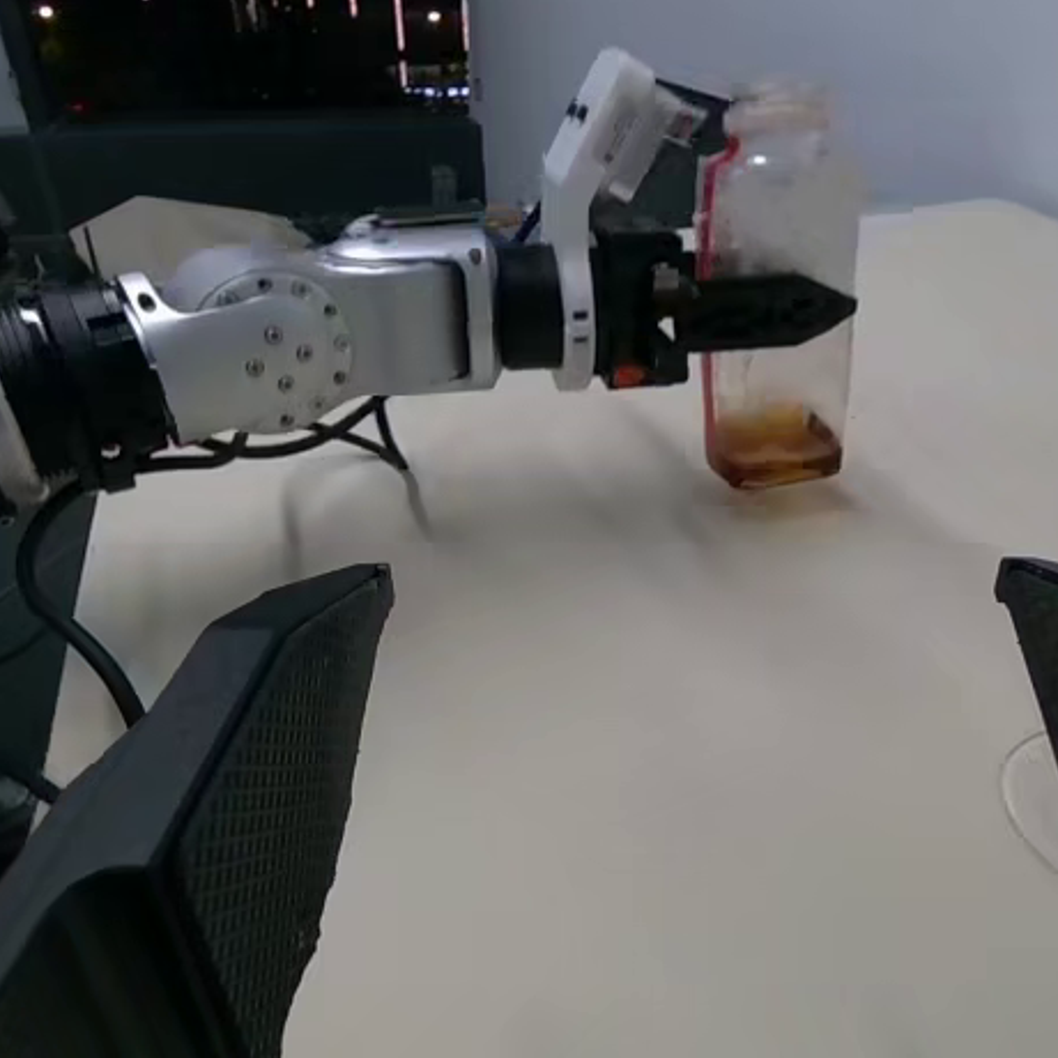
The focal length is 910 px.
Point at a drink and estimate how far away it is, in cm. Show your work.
Position in the image: (773, 447)
Edges: (709, 459), (835, 434)
Apparent size = √((835 - 709)² + (459 - 434)²) = 128 px
True size ≈ 5.7 cm
Distance from the camera = focal length × true size / apparent size = 910 × 5.7 / 128 = 40.5 cm
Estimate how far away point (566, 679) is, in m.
0.31
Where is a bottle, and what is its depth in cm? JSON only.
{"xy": [780, 208], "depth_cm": 34.0}
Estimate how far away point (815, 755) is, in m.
0.29
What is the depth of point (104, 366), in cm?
28.2
